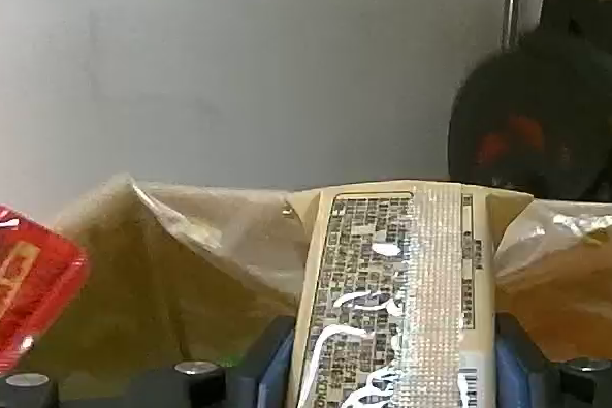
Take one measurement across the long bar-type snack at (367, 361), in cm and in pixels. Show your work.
Actual size ≈ 3.1 cm
Opposite edges: (292, 362), (492, 360)
Apparent size = √((492 - 292)² + (362 - 360)²) = 200 px
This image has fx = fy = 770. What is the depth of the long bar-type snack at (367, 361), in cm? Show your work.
Depth = focal length × actual size / apparent size = 770 × 3.1 / 200 = 11.9 cm
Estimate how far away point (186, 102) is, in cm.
115.2
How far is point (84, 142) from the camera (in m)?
1.071
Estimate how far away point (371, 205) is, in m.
0.142
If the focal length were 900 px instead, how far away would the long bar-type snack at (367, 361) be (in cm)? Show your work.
Depth = focal length × actual size / apparent size = 900 × 3.1 / 200 = 13.9 cm
